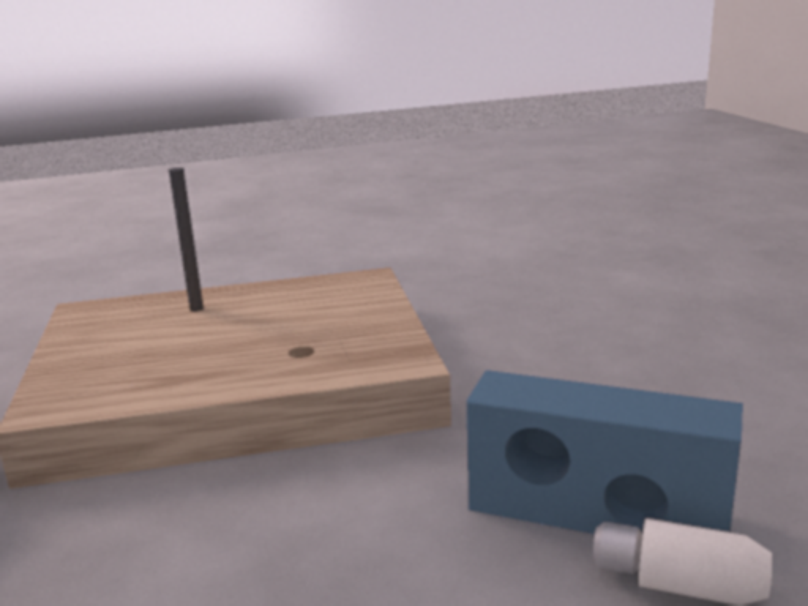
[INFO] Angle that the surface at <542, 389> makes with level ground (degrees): 0 deg
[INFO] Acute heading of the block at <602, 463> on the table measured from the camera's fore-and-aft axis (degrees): 68 deg
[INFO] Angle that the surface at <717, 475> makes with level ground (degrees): 90 deg
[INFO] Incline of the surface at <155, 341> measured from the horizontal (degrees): 0 deg
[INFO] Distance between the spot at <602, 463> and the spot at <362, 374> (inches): 4in
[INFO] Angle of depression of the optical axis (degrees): 22 deg
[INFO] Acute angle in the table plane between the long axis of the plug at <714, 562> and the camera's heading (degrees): 69 deg
